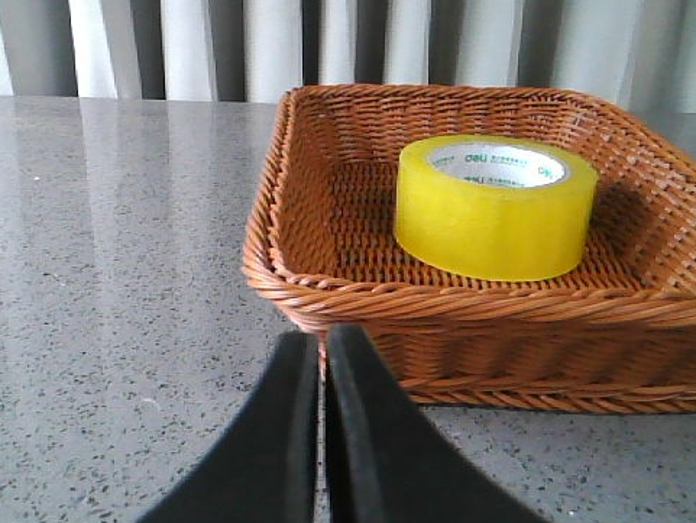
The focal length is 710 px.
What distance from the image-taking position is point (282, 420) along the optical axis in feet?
0.282

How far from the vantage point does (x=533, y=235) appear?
373mm

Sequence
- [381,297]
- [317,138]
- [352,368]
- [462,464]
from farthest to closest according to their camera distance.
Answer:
1. [317,138]
2. [381,297]
3. [352,368]
4. [462,464]

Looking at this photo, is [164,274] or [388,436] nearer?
[388,436]

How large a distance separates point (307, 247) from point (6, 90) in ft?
1.783

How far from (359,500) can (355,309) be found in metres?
0.176

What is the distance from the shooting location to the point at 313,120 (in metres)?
0.529

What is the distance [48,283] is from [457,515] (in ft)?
1.200

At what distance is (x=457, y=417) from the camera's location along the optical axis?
0.300 meters

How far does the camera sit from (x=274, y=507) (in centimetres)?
6.9

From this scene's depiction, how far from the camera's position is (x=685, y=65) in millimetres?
766

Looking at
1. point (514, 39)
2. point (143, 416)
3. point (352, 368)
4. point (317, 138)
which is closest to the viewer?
point (352, 368)

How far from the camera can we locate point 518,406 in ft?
0.985

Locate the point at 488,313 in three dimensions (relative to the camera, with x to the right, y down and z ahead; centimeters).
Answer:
(4.9, 1.8, 25.2)

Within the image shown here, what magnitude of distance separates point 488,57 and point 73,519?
628 millimetres

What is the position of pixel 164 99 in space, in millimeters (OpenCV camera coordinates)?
(-206, -182, 781)

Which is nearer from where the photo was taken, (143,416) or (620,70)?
(143,416)

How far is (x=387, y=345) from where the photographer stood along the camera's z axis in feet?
0.894

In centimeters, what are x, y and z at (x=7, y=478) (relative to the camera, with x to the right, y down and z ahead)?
(-12.2, 7.8, 26.4)

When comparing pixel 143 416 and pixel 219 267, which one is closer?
pixel 143 416

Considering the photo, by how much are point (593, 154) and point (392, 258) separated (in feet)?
0.611

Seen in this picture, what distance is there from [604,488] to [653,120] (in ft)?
1.871

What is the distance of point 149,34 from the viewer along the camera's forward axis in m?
0.753
